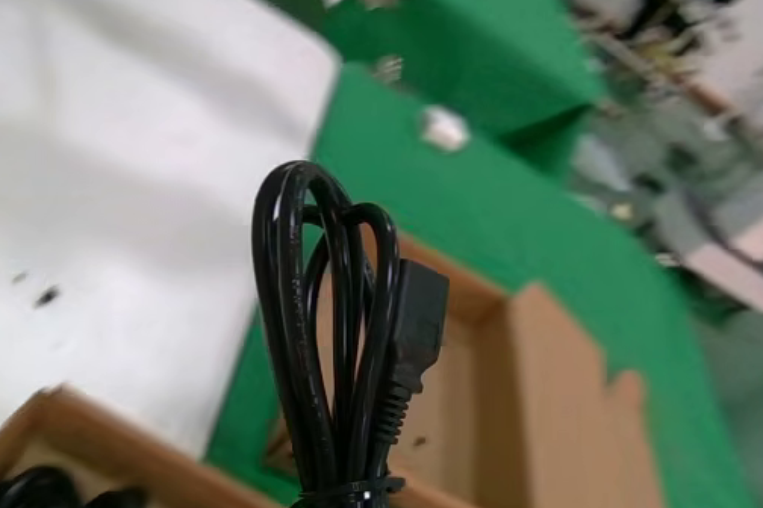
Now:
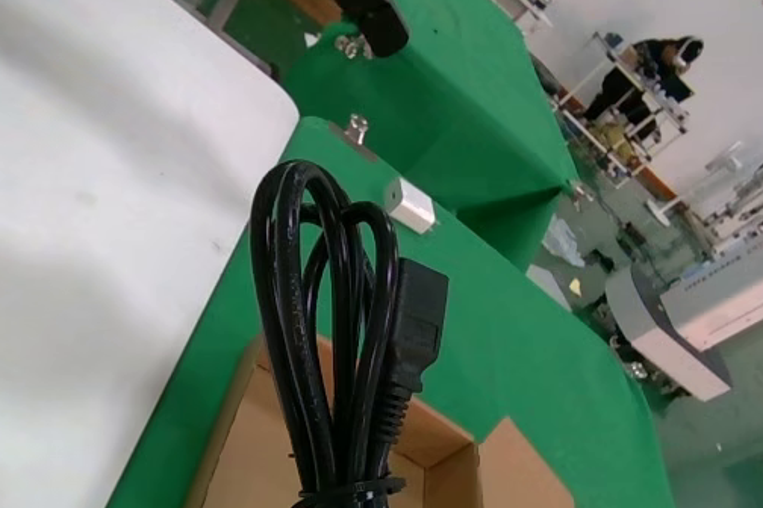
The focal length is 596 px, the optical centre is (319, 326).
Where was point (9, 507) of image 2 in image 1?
[183, 339]
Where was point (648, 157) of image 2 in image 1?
[693, 71]
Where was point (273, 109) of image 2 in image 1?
[316, 59]
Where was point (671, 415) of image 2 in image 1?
[730, 330]
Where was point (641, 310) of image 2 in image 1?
[692, 227]
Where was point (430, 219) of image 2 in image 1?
[463, 137]
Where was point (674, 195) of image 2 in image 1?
[724, 108]
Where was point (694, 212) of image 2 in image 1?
[746, 124]
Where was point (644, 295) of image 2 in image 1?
[695, 212]
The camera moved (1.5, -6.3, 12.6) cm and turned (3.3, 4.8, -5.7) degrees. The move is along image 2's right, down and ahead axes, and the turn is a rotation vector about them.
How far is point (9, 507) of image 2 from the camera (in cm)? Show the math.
Match in image 1: (183, 339)
Lens distortion: small
Corrected for the turn = (183, 339) rotated by (-3.3, -4.8, 5.7) degrees = (127, 358)
Shift in y = 358 - 507 = -149 px
Pixels from centre = 358 - 326 = 32 px
Depth = (focal length * move down - pixels from centre * move ahead) / shift = (596 * (-6.3) - 32 * 12.6) / (-149) = (-3754.8 - 403.2) / (-149) = -4158 / (-149) = 27.9 cm
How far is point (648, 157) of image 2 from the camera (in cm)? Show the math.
Match in image 1: (693, 71)
Lens distortion: small
Corrected for the turn = (693, 71) rotated by (-3.3, -4.8, 5.7) degrees = (640, 155)
Shift in x = 640 - 648 = -8 px, too small to triangulate
Depth by eye ≈ 524.5 cm
